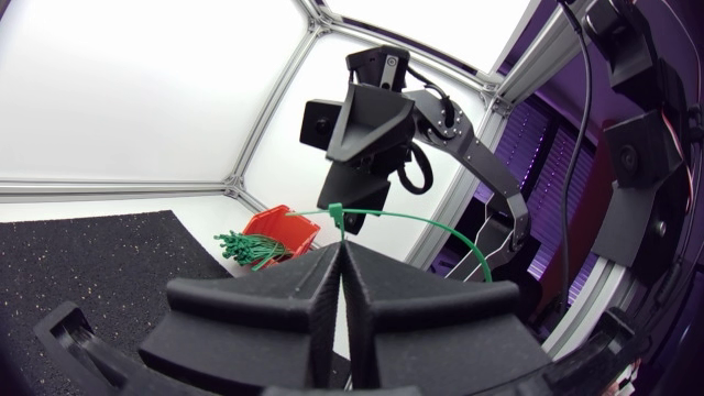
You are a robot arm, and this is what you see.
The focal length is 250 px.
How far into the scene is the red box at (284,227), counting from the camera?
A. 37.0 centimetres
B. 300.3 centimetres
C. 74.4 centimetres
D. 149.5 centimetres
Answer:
C
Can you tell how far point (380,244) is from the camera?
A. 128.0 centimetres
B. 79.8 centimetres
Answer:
B
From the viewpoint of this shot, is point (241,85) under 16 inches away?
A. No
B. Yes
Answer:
A
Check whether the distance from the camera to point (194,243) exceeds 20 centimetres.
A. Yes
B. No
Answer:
A
